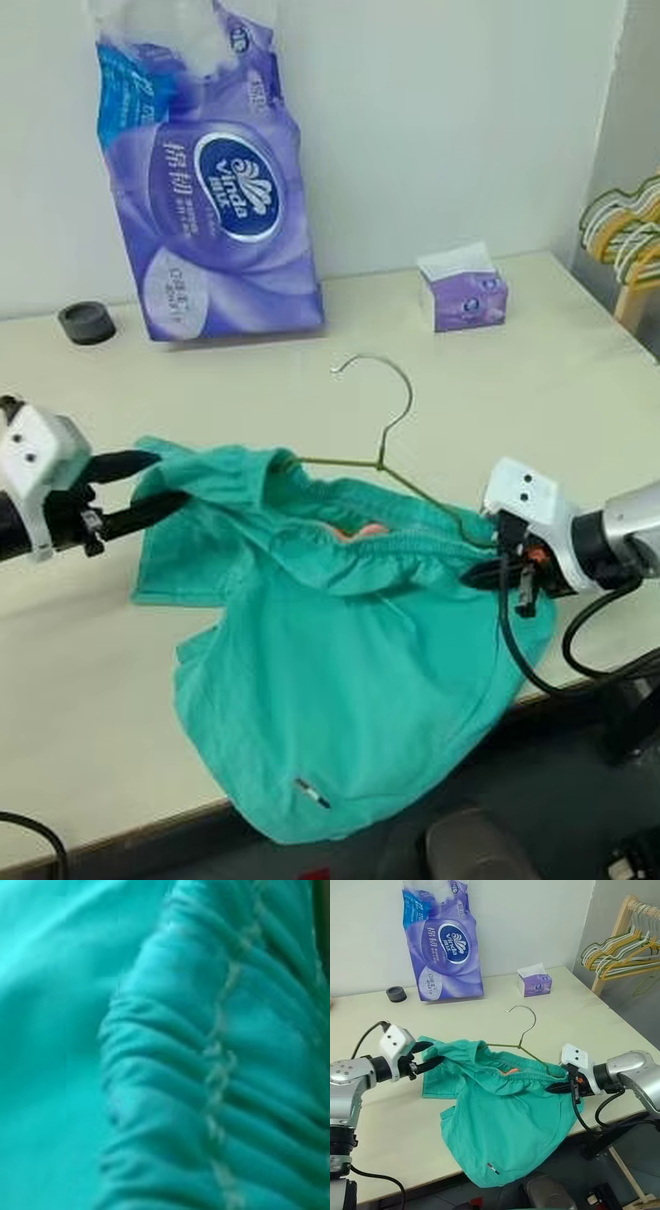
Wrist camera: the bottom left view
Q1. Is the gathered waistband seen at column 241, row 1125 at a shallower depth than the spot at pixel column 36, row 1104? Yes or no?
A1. yes

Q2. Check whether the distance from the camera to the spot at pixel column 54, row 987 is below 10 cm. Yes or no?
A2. no

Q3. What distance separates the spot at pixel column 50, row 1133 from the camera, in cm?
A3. 14.6 cm

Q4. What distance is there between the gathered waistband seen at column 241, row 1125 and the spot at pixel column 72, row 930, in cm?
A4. 9.0 cm

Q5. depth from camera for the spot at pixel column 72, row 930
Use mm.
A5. 154 mm

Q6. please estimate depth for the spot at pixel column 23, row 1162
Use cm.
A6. 14.5 cm

